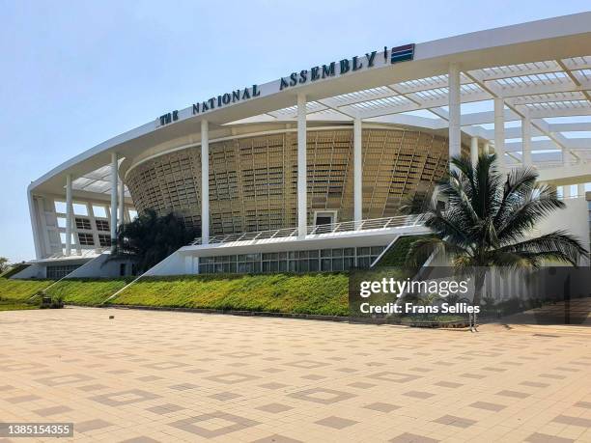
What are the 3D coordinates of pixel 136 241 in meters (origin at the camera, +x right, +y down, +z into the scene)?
(-11.93, 1.52, 39.62)

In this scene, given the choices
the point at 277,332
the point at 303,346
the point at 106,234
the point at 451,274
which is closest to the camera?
the point at 303,346

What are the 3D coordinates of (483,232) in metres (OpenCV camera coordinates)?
(6.61, 0.37, 18.58)

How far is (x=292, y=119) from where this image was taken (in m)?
36.9

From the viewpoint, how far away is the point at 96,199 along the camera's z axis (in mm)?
66312

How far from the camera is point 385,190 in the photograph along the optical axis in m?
39.3

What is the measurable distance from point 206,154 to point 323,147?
836 cm

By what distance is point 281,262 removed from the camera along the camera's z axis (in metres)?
32.1

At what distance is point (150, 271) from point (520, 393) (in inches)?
1181

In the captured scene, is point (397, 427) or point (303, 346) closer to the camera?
point (397, 427)

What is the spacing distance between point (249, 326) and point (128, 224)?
24.2 metres

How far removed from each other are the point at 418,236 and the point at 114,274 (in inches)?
1240

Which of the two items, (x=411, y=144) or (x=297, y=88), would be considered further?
(x=411, y=144)

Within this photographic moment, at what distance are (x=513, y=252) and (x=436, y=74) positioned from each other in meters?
12.0

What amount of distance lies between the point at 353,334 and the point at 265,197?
24832mm

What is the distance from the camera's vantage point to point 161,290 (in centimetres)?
3052

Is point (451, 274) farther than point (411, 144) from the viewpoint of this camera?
No

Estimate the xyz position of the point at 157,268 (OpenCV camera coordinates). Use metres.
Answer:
(-9.16, 3.15, 35.12)

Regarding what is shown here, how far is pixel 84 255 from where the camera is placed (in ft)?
168

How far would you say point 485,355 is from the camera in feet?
38.5

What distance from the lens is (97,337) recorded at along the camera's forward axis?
16.0m

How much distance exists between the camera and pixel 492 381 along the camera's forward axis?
29.0ft

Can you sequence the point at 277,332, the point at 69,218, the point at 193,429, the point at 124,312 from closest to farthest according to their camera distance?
the point at 193,429, the point at 277,332, the point at 124,312, the point at 69,218
